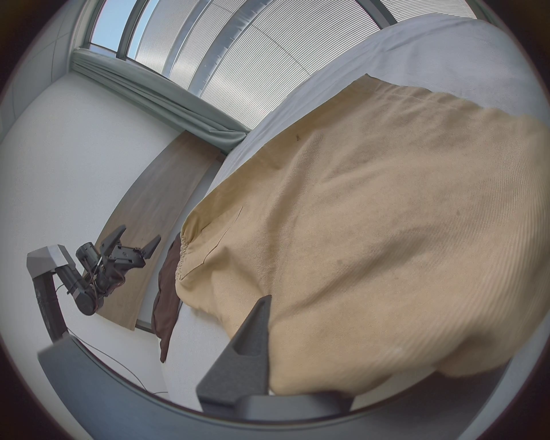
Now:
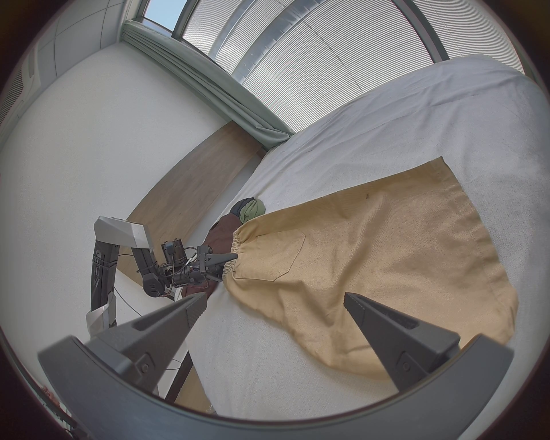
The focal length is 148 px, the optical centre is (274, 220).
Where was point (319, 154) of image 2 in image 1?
[270, 135]
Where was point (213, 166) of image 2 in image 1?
[171, 181]
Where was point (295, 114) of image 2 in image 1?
[248, 110]
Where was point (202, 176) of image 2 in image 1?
[160, 194]
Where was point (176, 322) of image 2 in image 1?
on the gripper
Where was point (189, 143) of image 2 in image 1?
[142, 161]
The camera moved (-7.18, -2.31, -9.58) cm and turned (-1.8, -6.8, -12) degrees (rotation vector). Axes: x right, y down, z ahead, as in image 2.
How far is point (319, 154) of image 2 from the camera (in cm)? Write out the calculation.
In image 1: (270, 135)
Lens distortion: too large to triangulate
Depth ≈ 49.6 cm
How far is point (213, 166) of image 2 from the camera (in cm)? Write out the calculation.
In image 1: (171, 181)
Lens distortion: too large to triangulate
Depth ≈ 106.5 cm
